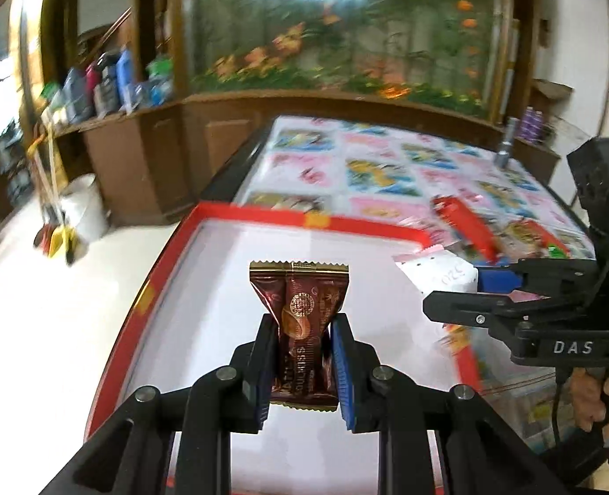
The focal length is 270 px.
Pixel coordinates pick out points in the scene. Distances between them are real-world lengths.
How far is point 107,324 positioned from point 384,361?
4.291 feet

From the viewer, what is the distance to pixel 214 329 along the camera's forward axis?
20.1 centimetres

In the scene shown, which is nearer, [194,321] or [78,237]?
[194,321]

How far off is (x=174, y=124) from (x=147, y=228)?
680 millimetres

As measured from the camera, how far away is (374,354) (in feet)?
0.28

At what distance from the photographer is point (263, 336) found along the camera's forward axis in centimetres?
9.5

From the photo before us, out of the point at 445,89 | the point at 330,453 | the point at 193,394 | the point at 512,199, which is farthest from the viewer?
the point at 445,89

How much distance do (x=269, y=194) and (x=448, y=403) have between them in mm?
356

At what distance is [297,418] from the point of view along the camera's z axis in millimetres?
154

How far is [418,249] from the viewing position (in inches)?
11.38

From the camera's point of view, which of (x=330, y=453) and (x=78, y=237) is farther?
(x=78, y=237)

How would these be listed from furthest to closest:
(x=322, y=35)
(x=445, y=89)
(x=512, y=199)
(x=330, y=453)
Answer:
(x=445, y=89), (x=322, y=35), (x=512, y=199), (x=330, y=453)

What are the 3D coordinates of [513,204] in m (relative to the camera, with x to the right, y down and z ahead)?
(0.426, -0.090, 0.428)

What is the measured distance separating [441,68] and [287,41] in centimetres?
85.5

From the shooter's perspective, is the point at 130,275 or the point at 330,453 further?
the point at 130,275

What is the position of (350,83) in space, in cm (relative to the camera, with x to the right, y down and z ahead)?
(24.3, -86.0, 122.2)

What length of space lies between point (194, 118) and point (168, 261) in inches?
51.43

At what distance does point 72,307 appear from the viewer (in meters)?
1.02

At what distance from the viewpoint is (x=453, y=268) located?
0.538ft

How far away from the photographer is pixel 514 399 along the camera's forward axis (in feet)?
0.52

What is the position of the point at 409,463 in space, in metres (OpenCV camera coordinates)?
(0.022, 0.046, 0.041)

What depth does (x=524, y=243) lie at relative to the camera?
10.75 inches

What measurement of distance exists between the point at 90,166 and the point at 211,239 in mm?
1793
